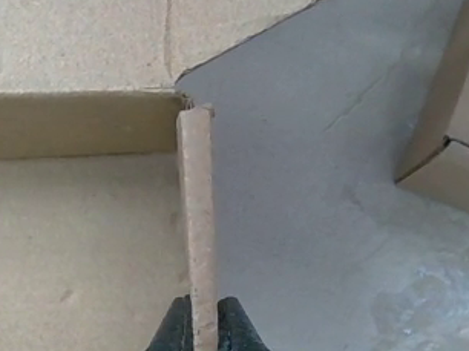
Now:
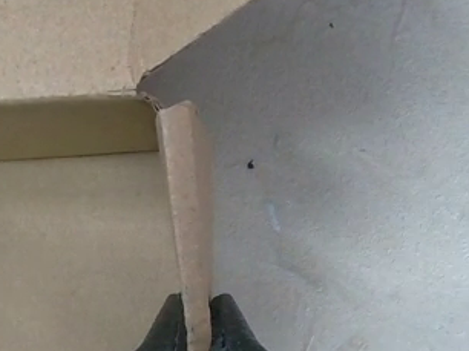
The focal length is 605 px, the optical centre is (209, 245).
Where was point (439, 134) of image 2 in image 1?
hidden
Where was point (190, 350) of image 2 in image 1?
on the gripper
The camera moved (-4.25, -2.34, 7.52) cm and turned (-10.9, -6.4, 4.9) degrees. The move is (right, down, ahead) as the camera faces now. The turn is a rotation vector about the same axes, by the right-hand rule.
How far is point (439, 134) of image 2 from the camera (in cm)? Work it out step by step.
Same point in image 1: hidden, so can't triangulate
Estimated depth ≈ 17.7 cm
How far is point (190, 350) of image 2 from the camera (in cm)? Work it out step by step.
Same point in image 1: it moves with the camera, so can't triangulate
Estimated depth ≈ 10.7 cm
